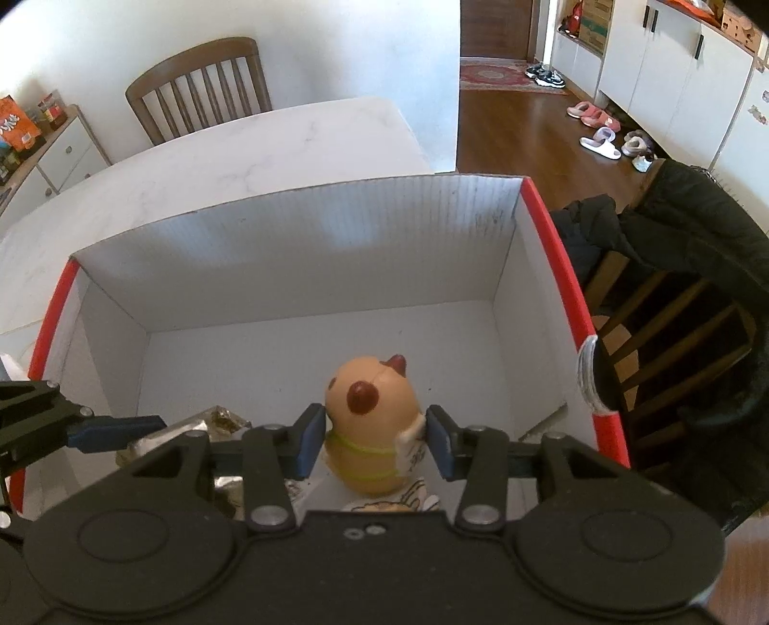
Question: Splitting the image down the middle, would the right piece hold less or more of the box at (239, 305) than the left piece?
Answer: less

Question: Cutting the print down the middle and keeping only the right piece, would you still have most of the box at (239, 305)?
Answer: no

